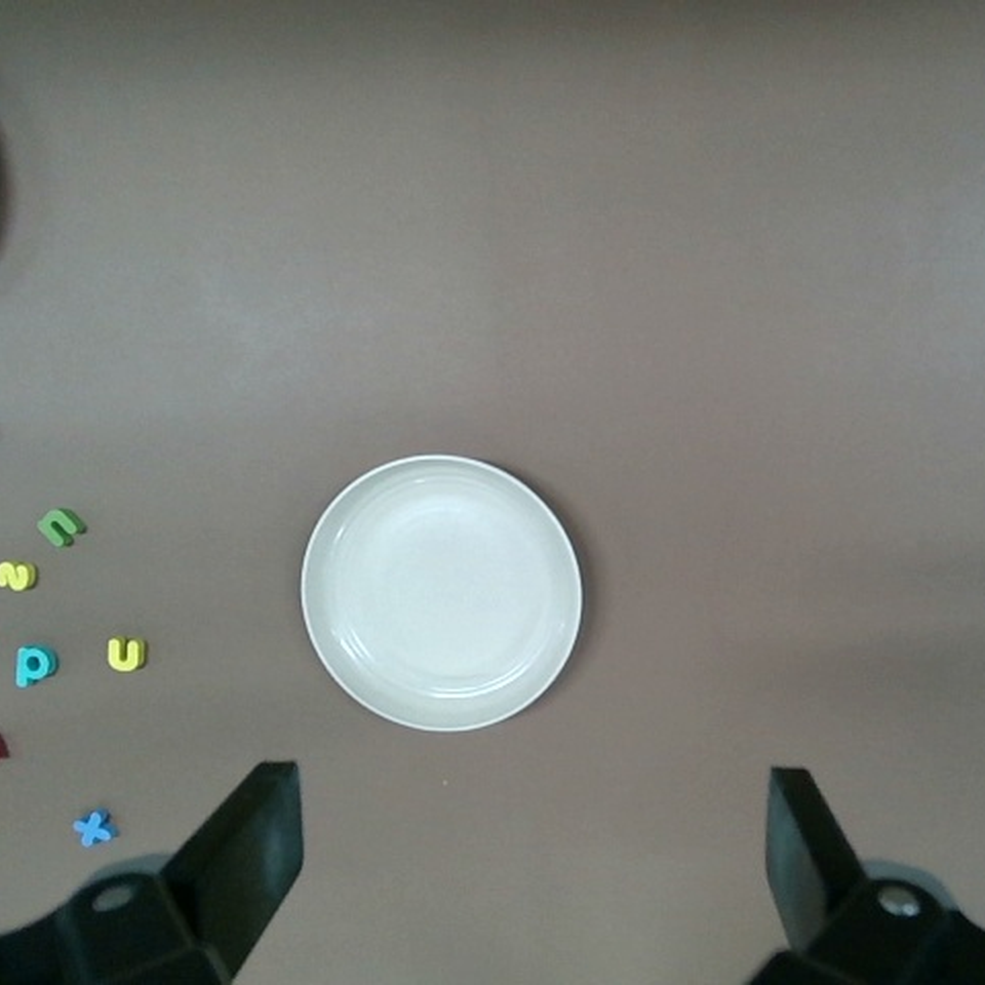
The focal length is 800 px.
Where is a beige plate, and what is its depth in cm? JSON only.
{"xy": [440, 592], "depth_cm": 57.6}
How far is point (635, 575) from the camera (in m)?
0.572
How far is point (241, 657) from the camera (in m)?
0.594
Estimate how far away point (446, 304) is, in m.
0.555
